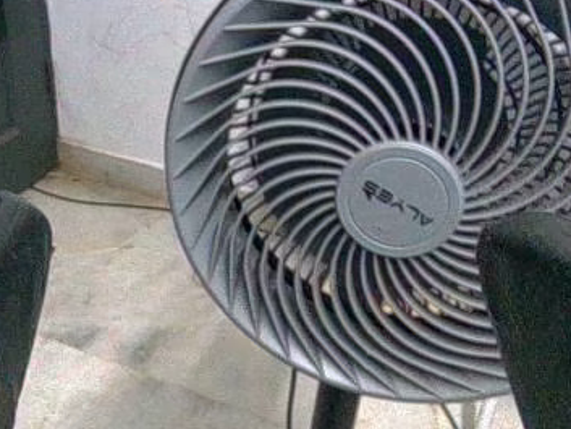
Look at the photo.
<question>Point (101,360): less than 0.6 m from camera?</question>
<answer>no</answer>
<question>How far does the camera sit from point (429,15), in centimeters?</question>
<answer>About 31.6 cm.</answer>
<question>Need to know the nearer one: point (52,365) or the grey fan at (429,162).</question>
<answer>The grey fan at (429,162) is nearer the lens.</answer>
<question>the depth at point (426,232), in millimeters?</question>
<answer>Close to 344 mm.</answer>
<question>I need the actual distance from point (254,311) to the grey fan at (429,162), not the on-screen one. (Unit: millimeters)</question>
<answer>About 135 mm, straight-line.</answer>
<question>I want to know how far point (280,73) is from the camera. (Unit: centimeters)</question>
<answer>Roughly 34.0 cm.</answer>
